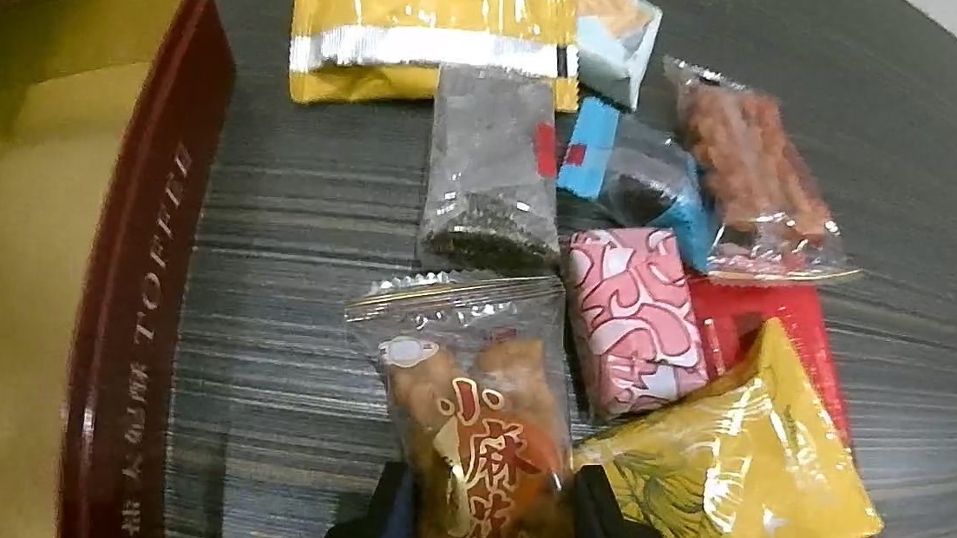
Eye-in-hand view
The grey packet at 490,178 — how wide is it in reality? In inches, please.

1.3 in.

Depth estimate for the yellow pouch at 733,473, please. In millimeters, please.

123 mm.

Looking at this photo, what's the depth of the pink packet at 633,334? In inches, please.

5.2 in.

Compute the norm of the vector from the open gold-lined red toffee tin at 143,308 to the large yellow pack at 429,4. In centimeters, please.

12.8 cm.

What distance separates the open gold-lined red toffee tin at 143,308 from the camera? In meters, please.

0.117 m.

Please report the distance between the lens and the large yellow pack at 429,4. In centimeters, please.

15.1 cm.

